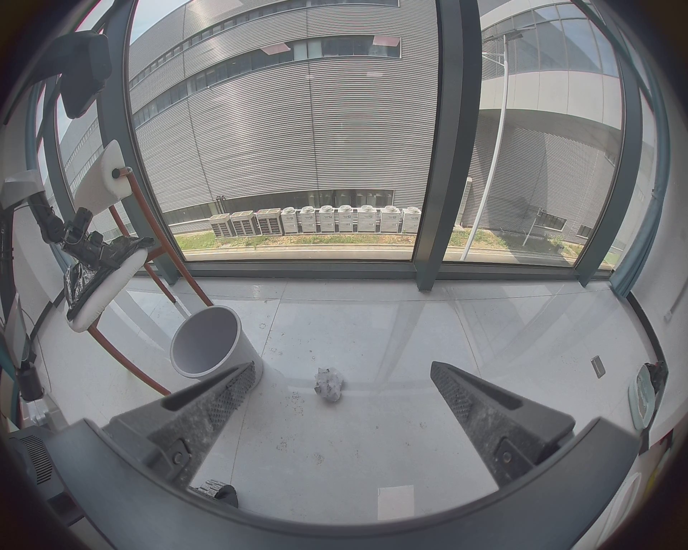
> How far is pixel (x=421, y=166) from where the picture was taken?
0.638 metres
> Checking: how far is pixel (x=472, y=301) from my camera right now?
0.782 metres
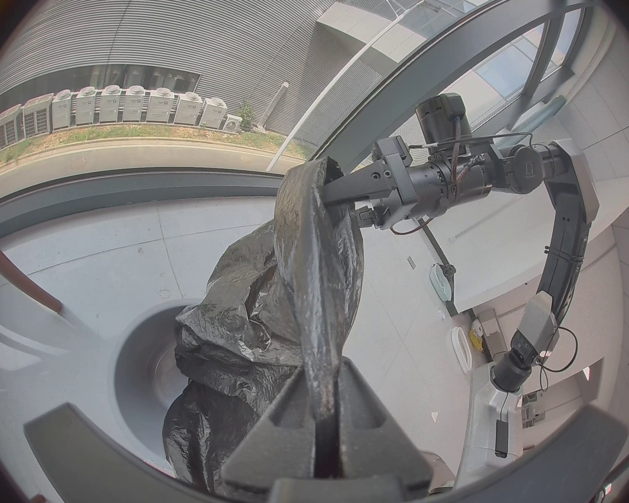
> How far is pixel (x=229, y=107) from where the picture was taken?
0.445 metres
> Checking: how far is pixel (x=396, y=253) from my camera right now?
1.449 metres
